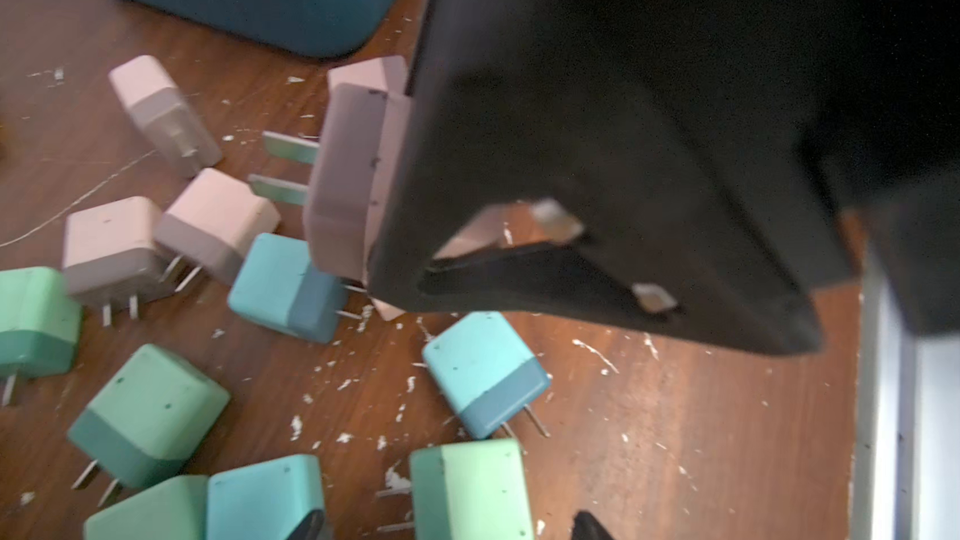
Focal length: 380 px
Query: how much to move the arm left or right and up or down so it lines up with the teal-blue cube plug at pixel (282, 293)
Result: 7.5 centimeters to the left, 1.1 centimeters up
Query: Estimate how much forward motion is left before the fingertips draw even with the teal-blue cube plug at pixel (282, 293).
Result: 9.7 centimeters
